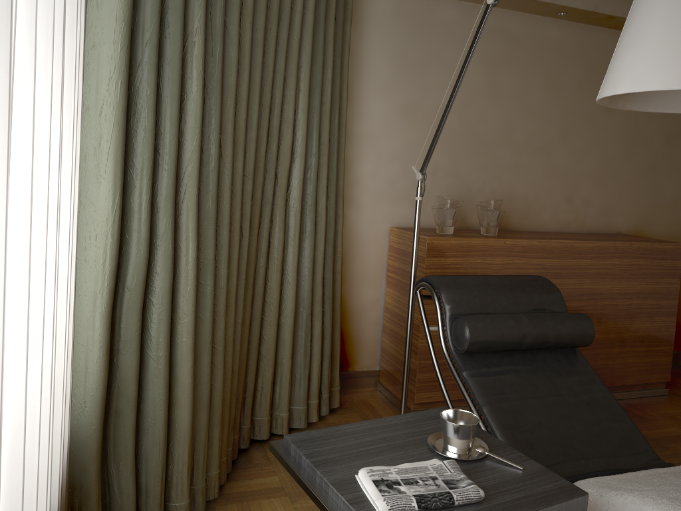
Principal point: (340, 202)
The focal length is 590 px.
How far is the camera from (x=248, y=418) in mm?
2414

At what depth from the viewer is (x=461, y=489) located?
1.23 metres

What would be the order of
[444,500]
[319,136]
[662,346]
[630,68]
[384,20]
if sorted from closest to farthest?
[444,500], [630,68], [319,136], [384,20], [662,346]

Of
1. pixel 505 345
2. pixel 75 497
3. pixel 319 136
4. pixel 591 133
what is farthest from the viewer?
pixel 591 133

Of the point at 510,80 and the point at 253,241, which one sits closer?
the point at 253,241

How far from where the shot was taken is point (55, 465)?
116cm

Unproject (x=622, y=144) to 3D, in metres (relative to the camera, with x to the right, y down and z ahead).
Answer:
(1.80, -0.37, 3.74)

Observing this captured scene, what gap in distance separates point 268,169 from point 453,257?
1063 mm

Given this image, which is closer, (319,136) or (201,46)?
(201,46)

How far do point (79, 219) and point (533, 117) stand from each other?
2727 mm

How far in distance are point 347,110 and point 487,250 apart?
1.01 meters

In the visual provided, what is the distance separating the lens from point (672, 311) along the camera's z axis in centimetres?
339

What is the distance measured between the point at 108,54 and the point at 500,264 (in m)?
2.13

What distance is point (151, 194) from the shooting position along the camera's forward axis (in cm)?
165

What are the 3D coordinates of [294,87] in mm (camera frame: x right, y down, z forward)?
(-187, -472, 2410)

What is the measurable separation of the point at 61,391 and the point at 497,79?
287 centimetres

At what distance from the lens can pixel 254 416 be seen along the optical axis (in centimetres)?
249

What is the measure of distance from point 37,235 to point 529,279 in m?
2.01

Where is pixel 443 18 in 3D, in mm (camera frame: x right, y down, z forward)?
(569, -1014, 3233)

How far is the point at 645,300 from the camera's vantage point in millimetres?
3313

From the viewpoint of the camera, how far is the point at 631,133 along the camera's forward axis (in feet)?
12.3

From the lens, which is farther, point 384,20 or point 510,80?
point 510,80

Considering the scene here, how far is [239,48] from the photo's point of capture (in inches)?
80.0
